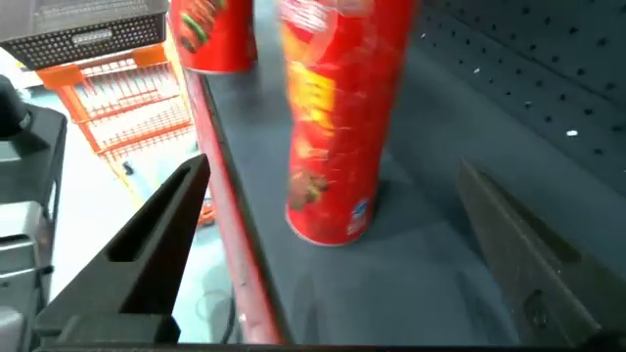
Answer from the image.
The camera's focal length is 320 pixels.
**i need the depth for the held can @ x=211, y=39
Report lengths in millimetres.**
379 millimetres

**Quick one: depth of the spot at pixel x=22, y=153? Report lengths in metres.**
0.432 metres

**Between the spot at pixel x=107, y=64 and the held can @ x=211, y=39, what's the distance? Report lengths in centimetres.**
49.2 centimetres

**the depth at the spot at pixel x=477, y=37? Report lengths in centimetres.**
34.3 centimetres

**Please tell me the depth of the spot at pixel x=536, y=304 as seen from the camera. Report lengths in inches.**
3.1 inches

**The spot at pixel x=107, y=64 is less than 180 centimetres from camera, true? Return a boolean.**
true

